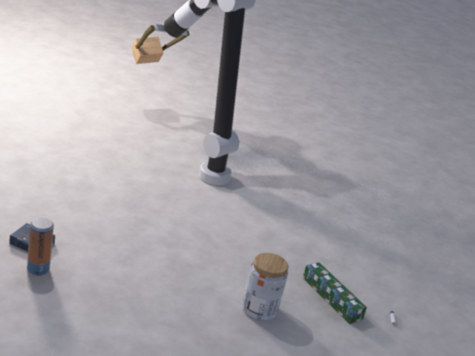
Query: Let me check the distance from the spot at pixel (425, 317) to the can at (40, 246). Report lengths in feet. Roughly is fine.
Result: 3 ft
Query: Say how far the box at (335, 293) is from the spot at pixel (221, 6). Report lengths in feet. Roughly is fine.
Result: 3 ft
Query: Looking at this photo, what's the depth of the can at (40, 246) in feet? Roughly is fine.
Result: 6 ft
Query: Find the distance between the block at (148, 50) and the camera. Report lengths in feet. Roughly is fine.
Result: 9 ft
